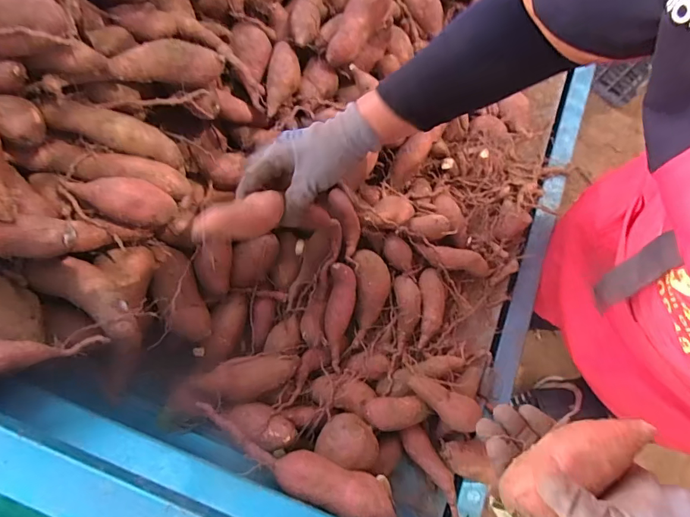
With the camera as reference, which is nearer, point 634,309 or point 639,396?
point 634,309

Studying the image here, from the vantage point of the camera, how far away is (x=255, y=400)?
541mm

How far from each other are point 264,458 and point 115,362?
24.4 cm

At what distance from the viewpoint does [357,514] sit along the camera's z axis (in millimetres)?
453

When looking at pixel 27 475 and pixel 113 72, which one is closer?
pixel 27 475

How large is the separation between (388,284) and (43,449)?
42.9cm

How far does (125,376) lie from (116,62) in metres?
0.389

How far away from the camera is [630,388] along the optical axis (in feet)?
1.801

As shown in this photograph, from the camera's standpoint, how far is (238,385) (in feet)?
1.726

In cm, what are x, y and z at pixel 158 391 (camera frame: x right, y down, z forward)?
(-25.8, 18.5, 57.9)

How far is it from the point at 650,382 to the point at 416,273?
323 mm

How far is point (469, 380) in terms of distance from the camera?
1.937 feet

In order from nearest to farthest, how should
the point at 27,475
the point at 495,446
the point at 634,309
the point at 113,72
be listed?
the point at 27,475
the point at 495,446
the point at 634,309
the point at 113,72

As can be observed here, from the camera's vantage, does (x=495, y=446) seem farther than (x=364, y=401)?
No

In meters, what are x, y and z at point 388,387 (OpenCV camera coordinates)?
(0.058, 0.174, 0.564)

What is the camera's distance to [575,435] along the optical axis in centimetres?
33.7

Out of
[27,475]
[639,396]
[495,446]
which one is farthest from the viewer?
[639,396]

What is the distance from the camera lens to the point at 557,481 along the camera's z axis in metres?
0.305

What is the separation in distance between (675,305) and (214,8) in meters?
0.650

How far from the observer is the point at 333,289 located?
59.3cm

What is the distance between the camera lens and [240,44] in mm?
589

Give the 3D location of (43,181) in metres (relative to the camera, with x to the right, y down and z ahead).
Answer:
(-0.327, -0.083, 0.453)

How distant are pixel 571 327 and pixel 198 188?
58.3cm
